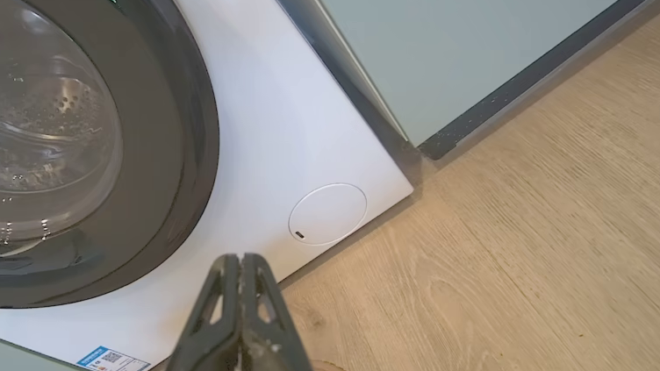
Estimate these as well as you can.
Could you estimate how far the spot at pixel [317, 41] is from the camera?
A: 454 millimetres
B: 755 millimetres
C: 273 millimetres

A

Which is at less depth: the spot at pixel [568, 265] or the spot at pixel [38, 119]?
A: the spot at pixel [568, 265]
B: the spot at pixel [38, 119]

B

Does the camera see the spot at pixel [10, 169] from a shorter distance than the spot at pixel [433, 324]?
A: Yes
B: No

A

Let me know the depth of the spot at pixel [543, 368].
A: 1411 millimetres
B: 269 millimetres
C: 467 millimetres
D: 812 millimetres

C

